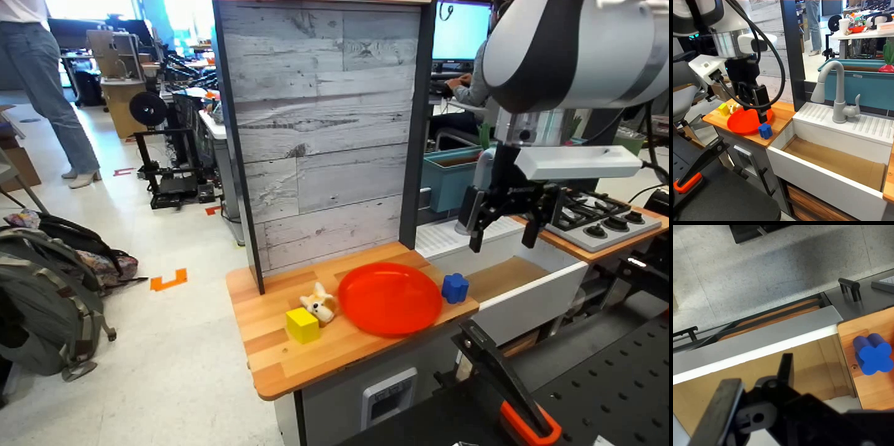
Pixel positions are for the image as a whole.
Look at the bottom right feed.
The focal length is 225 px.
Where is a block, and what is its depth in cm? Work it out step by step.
Position in the image: (876, 357)
Opposite edges: (870, 334), (877, 372)
Span in the image = √((877 − 870)² + (372 − 334)²) = 39 px
Actual span ≈ 4.8 cm
Depth = focal length × actual span / span in the image = 225 × 4.8 / 39 = 27.7 cm
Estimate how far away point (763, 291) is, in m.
0.881
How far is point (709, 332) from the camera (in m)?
0.818
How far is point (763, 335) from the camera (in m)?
0.403
